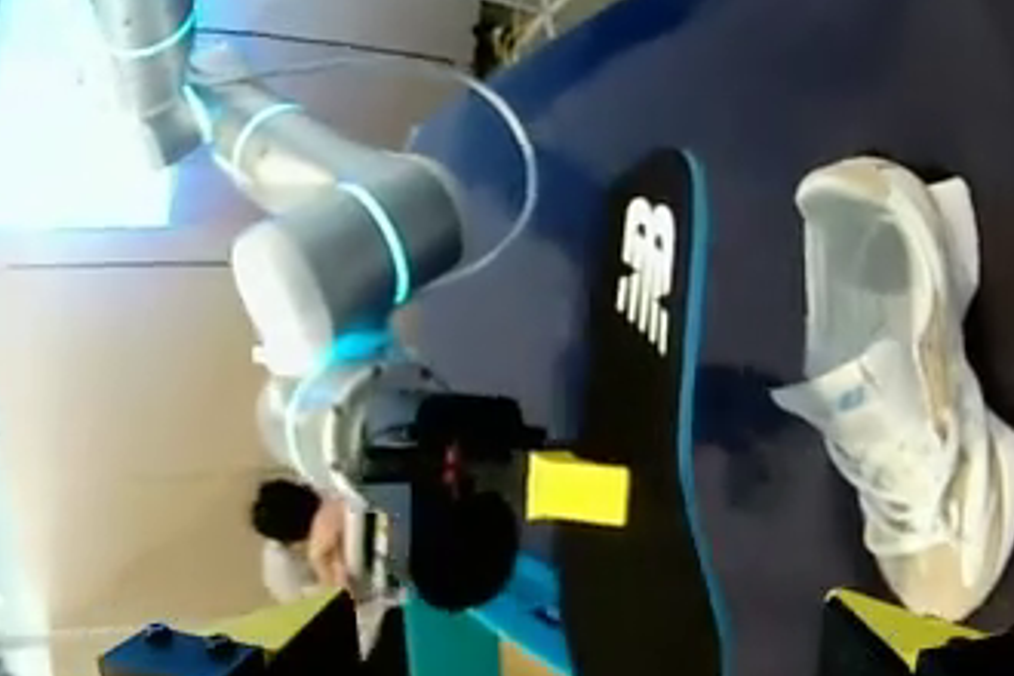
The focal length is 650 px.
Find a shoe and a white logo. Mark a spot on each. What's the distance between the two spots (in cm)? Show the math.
Shoe: pixel (892, 400), depth ~ 28.8 cm
White logo: pixel (646, 225), depth ~ 24.2 cm
Gap across the image ~ 14.2 cm
Depth gap = 28.8 - 24.2 = 4.6 cm
Total distance = sqrt(gap across the image**2 + depth gap**2) = sqrt(14.2**2 + 4.6**2) = 14.9 cm
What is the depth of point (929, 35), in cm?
36.9
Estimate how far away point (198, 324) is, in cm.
201.1
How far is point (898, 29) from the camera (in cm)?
38.7
